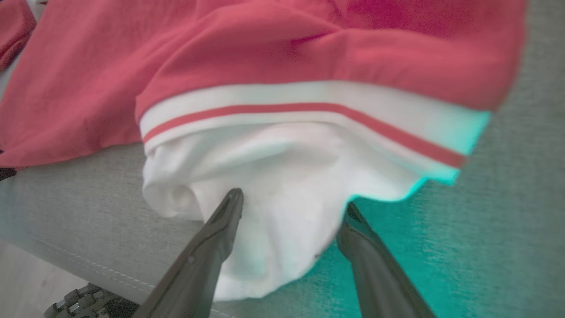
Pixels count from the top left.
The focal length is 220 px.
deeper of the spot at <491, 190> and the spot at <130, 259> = spot at <130, 259>
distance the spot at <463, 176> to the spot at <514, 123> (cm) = 2.8
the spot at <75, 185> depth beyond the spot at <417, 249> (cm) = 6.8
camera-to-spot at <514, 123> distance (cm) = 8.3
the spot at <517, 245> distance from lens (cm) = 7.7
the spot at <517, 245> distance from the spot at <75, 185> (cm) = 26.0
